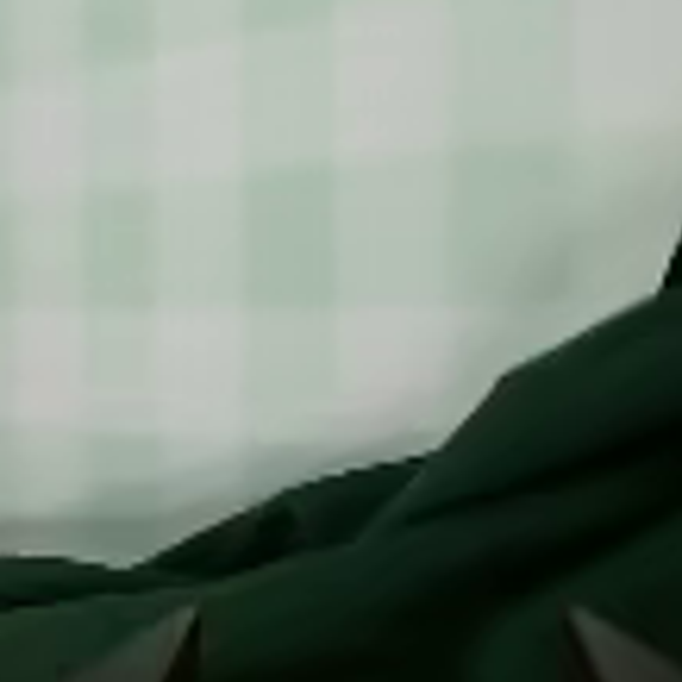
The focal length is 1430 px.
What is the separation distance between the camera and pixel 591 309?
0.34 metres

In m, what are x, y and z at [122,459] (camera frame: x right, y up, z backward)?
(-0.072, -0.039, -0.472)

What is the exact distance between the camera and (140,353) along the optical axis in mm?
464

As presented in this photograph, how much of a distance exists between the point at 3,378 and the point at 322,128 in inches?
6.97

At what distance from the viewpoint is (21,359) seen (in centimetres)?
51.0

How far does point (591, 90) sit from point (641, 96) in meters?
0.01

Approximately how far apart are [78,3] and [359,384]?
0.18 meters

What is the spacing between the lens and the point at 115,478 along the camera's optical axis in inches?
18.66

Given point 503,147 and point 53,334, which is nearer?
point 503,147

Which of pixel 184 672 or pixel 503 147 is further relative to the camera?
pixel 503 147

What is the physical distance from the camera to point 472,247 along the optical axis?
370mm

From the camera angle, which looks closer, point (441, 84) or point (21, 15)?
point (441, 84)

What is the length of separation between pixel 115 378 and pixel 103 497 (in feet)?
0.13

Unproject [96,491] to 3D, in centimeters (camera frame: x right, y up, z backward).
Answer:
(-8.2, -5.0, -48.1)

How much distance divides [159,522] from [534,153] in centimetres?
18.0

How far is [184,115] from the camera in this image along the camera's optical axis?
0.45 metres

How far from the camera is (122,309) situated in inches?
18.54

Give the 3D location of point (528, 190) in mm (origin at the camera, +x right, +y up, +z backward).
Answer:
(47, 37, -357)

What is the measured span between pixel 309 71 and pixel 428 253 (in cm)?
6.9

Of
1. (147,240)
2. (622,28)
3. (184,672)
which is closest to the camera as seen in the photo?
(184,672)

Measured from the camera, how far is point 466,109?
1.216ft

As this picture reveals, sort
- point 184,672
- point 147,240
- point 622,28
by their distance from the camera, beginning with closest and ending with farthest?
1. point 184,672
2. point 622,28
3. point 147,240

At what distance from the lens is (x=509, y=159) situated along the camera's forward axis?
0.36 m
